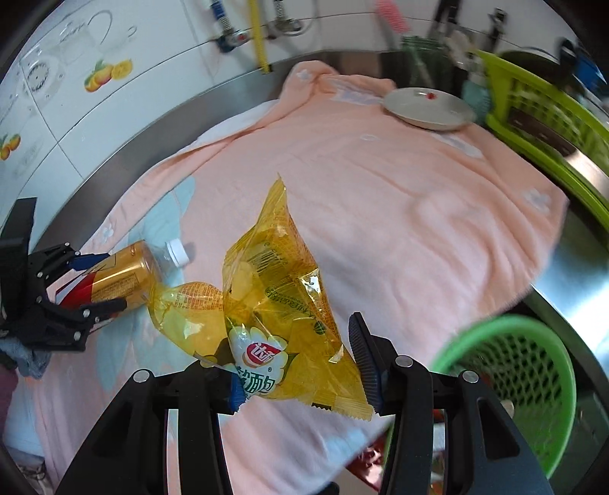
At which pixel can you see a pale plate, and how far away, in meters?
[430,109], 0.335 meters

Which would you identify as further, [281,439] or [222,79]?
[222,79]

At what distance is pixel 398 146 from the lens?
0.296m

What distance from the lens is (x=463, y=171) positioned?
0.239 meters

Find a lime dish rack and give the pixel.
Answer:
[533,107]

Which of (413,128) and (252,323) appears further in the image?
(413,128)

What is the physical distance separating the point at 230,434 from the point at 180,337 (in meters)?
0.128

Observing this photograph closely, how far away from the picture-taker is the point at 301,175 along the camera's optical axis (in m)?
0.294

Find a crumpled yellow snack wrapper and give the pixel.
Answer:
[282,305]

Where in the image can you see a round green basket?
[533,362]

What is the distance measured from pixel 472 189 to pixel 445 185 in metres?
0.037

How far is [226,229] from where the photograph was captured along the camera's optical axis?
269 millimetres

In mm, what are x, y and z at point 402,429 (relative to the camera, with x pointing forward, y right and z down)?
(44, 25, 43)

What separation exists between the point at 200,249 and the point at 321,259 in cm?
14.5

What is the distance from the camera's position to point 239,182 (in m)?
0.316

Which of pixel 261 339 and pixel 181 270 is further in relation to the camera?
pixel 181 270

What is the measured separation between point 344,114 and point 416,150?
17.3 cm

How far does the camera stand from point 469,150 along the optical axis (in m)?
0.273

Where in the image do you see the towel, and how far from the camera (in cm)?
(381, 190), 25.2 cm

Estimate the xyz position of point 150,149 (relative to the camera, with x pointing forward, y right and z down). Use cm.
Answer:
(33.7, -28.7, -20.8)

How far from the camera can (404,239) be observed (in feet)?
0.693

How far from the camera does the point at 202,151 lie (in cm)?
37.1
